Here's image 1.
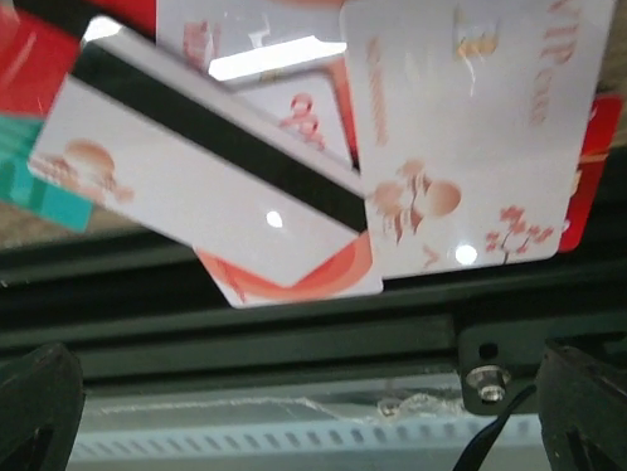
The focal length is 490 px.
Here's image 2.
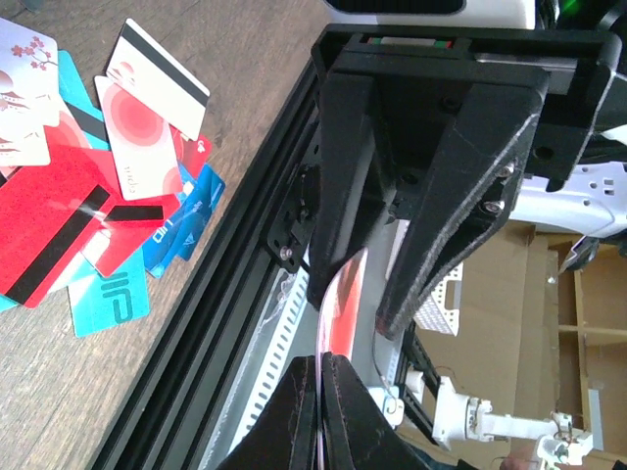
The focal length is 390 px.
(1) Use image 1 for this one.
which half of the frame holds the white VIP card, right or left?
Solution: Right
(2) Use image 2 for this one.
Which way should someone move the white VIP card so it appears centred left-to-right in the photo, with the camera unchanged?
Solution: Right
